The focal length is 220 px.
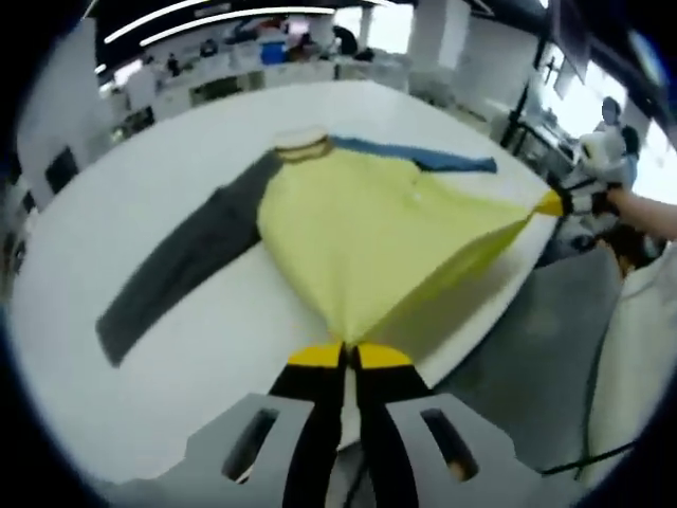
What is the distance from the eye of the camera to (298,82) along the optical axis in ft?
6.087

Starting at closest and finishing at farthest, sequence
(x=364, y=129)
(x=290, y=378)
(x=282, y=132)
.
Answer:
(x=290, y=378) < (x=282, y=132) < (x=364, y=129)

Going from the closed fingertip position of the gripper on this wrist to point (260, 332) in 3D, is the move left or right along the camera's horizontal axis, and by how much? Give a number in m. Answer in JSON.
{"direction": "left", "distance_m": 0.087}

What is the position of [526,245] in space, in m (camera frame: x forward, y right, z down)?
(0.328, 0.339, -0.005)

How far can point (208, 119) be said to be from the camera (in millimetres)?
570

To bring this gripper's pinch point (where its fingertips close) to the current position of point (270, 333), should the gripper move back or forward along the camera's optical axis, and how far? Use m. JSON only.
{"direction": "forward", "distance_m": 0.084}

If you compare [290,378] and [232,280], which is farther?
[232,280]

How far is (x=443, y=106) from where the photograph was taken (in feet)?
8.802

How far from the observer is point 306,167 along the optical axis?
0.367 m

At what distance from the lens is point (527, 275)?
0.284m

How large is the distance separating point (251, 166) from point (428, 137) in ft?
1.577

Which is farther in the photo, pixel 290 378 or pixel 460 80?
pixel 460 80

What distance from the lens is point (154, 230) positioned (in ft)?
0.886

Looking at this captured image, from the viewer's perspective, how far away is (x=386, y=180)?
0.363 m

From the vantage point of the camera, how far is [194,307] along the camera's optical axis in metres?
0.211

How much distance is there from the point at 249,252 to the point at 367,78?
2.383m

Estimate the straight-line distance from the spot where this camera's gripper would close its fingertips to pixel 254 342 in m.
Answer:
0.128

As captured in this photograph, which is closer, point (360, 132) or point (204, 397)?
point (204, 397)

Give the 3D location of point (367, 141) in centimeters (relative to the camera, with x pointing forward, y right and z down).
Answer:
(48.3, 4.7, -24.7)

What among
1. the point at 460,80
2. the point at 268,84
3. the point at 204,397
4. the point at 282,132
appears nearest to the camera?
the point at 204,397

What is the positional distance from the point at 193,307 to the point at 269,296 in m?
0.098

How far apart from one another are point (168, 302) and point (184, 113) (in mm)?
903

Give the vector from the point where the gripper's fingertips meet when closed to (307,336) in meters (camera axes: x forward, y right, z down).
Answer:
(0.088, -0.038, 0.039)

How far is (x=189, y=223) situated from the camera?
281mm

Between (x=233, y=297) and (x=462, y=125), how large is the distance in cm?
93.3

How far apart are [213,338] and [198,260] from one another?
0.108 meters

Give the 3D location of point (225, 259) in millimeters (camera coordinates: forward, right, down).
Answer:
(256, -154, 16)
